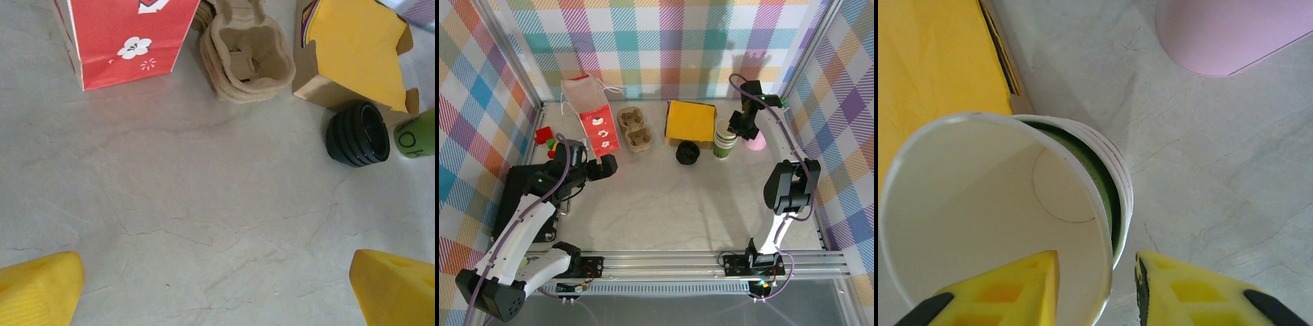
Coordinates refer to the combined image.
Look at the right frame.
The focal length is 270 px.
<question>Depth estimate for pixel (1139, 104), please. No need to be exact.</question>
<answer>I'd estimate 24 cm.</answer>
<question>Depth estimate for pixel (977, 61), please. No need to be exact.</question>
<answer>I'd estimate 22 cm.</answer>
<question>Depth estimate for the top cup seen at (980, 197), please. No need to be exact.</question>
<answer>I'd estimate 15 cm.</answer>
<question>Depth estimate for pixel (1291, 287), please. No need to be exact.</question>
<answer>I'd estimate 24 cm.</answer>
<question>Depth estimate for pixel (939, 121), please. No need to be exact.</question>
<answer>I'd estimate 9 cm.</answer>
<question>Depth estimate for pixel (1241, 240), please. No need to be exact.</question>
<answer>I'd estimate 24 cm.</answer>
